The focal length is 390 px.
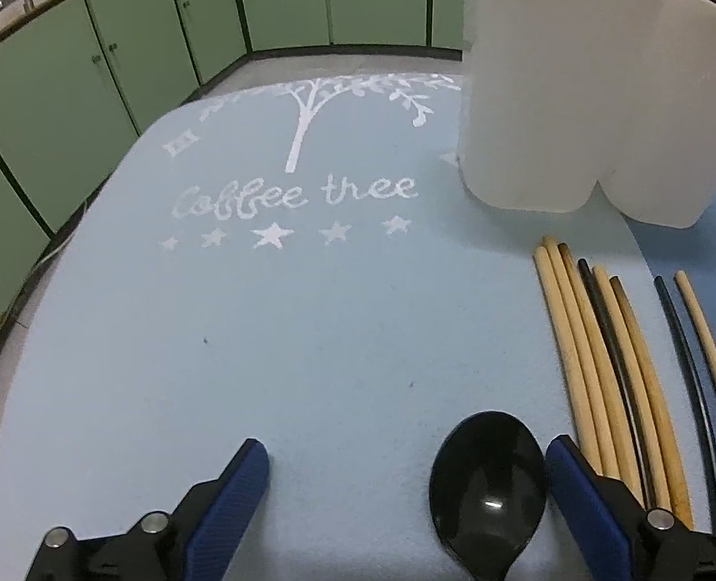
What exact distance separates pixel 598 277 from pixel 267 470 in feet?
0.479

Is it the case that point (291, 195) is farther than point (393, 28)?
No

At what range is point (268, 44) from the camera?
1686 mm

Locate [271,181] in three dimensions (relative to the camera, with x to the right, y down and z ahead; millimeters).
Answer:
(-46, -58, 196)

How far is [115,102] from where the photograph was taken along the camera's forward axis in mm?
1063

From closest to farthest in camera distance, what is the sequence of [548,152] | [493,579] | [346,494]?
[493,579] < [346,494] < [548,152]

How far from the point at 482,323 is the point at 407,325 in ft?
0.090

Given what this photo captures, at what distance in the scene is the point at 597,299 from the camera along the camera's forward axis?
13.3 cm

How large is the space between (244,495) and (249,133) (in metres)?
0.212

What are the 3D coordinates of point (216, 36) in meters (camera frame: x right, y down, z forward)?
(-0.698, -1.204, 1.464)

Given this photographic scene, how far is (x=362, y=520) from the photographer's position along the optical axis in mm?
100

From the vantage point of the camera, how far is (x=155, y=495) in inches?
4.30

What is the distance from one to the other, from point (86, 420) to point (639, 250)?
0.853 ft

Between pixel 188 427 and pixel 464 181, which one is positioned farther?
pixel 464 181

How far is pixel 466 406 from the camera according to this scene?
118mm

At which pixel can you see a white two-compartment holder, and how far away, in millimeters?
(598,111), 116 millimeters

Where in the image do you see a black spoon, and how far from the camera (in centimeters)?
(489,502), 8.8 centimeters

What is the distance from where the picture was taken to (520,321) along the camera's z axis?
5.27 inches

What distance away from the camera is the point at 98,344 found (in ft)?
0.493
